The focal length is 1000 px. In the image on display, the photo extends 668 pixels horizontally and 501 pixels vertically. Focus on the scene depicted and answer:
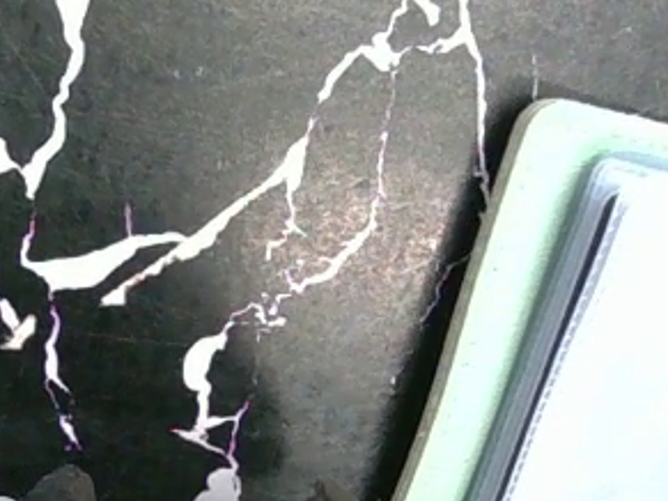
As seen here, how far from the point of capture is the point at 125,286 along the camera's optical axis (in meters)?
0.142

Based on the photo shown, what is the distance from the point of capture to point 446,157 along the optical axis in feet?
0.489

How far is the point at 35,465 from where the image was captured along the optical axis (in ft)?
0.480

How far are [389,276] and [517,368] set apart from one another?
0.026m

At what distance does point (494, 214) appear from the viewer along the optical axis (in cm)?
15.3

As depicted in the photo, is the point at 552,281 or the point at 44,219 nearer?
the point at 44,219

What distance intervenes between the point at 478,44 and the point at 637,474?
73 mm

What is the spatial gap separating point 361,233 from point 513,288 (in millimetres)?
26

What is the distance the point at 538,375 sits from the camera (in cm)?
15.9

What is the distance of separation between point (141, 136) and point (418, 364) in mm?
57

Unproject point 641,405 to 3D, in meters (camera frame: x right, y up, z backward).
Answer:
(0.048, -0.025, -0.160)

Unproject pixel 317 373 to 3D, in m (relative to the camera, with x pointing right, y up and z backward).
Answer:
(-0.003, -0.019, -0.155)

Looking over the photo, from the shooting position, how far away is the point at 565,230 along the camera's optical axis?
0.157 metres

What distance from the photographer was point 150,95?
5.30 inches

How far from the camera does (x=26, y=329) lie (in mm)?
140

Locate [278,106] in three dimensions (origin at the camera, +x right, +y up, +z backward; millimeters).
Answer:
(-8, 19, -140)

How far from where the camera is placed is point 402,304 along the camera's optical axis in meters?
0.155

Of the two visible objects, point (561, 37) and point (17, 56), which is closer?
point (17, 56)

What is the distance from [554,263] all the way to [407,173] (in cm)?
2.8

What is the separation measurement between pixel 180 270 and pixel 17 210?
25 mm
